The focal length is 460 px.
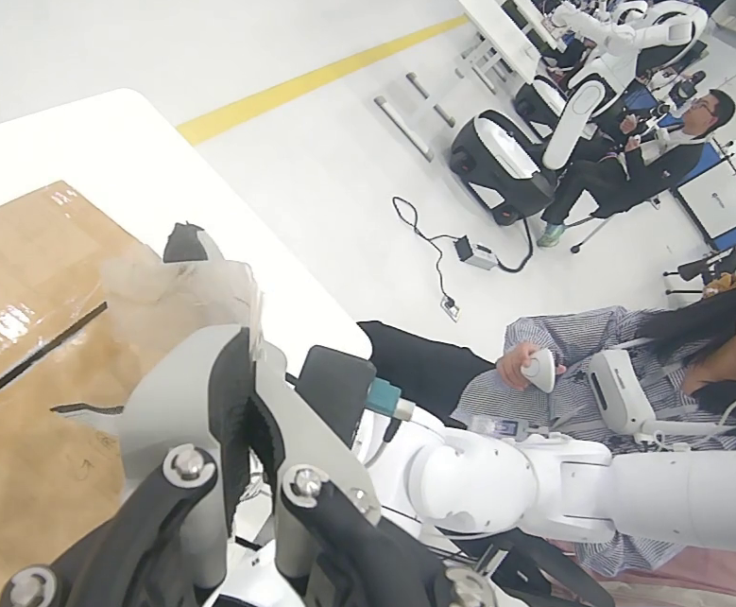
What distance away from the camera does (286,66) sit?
253.3 centimetres

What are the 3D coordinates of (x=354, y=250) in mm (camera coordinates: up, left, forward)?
(237, 64, 2120)

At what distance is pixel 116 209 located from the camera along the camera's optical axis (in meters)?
0.577

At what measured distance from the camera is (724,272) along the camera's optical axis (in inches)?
211.87

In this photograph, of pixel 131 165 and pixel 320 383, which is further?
pixel 131 165

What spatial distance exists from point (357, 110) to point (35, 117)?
2.450 meters

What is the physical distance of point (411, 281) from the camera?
2.311 metres

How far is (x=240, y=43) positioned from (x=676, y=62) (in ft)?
8.529

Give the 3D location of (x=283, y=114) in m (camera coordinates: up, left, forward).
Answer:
(0.905, 0.405, 2.267)

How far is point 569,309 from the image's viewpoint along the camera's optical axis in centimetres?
359.1

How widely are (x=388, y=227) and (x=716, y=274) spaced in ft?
15.045

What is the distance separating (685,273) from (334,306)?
5863mm

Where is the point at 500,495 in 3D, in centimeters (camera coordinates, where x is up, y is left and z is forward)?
(-15.2, -10.6, 37.1)

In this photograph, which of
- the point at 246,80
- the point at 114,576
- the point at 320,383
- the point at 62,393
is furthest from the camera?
the point at 246,80

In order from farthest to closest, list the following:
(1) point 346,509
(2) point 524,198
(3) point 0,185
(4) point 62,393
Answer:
1. (2) point 524,198
2. (3) point 0,185
3. (4) point 62,393
4. (1) point 346,509

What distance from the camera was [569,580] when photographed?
2.808ft

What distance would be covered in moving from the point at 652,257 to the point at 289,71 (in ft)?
16.718

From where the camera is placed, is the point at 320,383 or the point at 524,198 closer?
the point at 320,383

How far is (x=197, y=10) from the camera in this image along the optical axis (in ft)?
7.235

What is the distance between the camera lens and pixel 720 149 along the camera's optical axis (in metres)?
6.417

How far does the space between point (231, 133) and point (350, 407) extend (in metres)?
1.962

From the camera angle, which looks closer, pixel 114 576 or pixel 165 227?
pixel 114 576

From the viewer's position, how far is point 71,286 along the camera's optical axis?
0.989 ft
